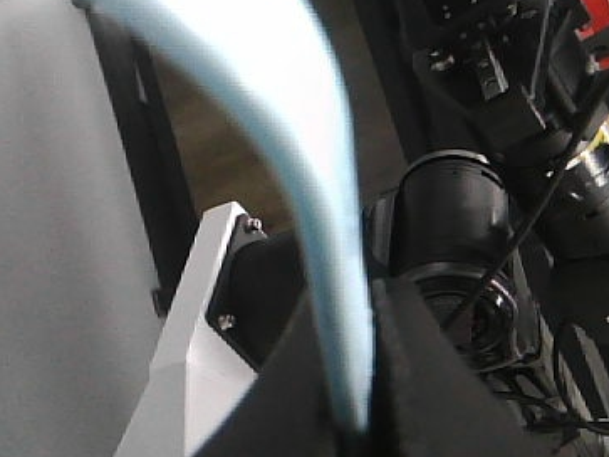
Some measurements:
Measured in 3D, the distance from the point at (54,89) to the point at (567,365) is 140.5 cm.
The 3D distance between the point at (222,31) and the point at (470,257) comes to 36.2 cm.
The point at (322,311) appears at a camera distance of 9.0 cm.
